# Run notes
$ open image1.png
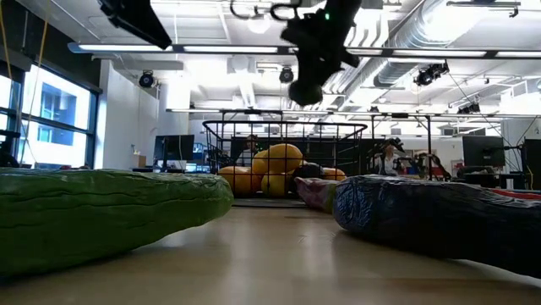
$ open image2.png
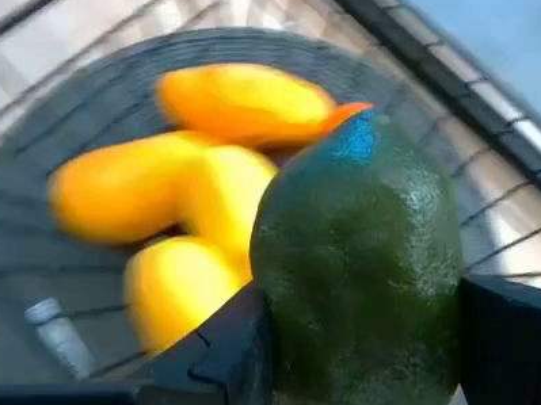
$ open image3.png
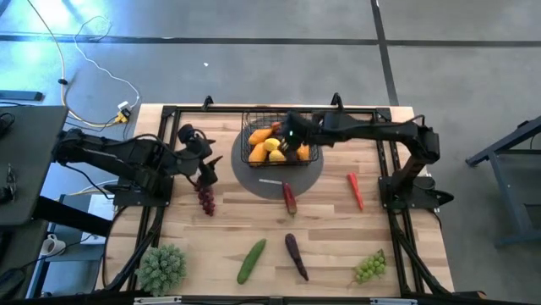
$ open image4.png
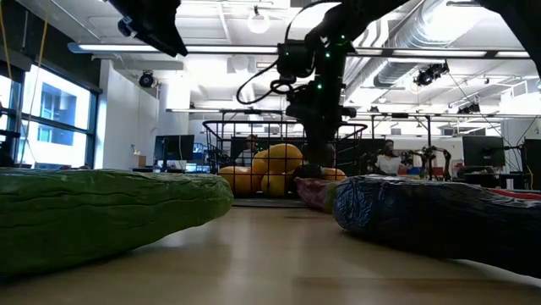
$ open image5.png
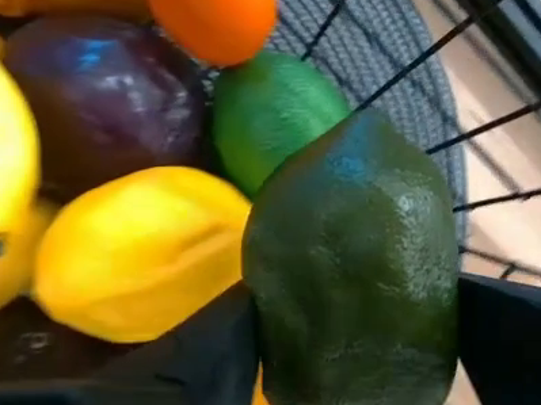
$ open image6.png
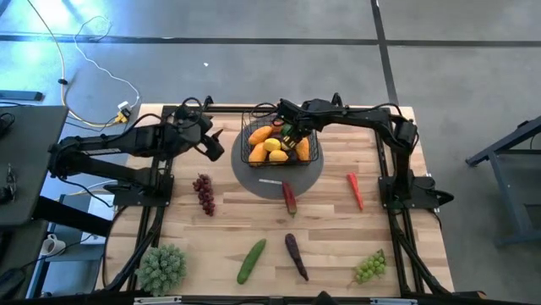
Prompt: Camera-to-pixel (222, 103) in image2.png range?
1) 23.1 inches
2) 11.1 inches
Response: 2

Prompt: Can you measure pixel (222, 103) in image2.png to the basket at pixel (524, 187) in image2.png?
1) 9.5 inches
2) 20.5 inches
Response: 1

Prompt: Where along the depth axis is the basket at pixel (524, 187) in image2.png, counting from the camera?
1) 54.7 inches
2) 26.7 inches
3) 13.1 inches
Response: 3

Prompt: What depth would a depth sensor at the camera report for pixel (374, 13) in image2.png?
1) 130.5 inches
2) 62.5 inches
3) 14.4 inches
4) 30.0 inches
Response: 3

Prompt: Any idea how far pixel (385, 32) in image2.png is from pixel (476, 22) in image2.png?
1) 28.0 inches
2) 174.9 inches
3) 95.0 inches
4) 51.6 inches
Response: 4

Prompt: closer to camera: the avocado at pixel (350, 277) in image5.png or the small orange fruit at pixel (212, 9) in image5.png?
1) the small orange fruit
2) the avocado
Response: 2

